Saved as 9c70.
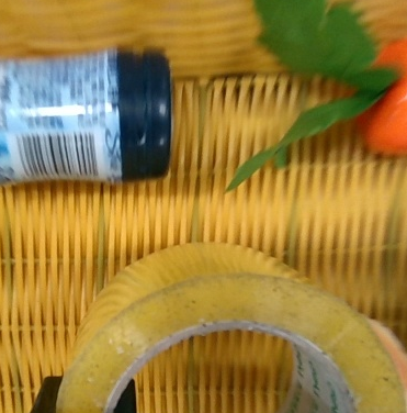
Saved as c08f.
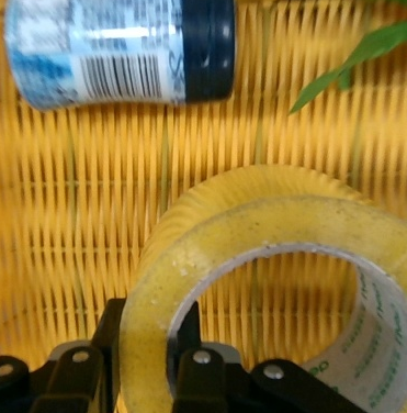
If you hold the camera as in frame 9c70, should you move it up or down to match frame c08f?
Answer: down
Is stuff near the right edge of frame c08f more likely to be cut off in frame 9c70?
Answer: no
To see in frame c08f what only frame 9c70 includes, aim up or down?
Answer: up
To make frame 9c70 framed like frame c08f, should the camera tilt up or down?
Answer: down
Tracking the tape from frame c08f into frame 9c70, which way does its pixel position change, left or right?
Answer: left
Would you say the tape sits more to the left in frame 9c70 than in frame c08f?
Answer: yes
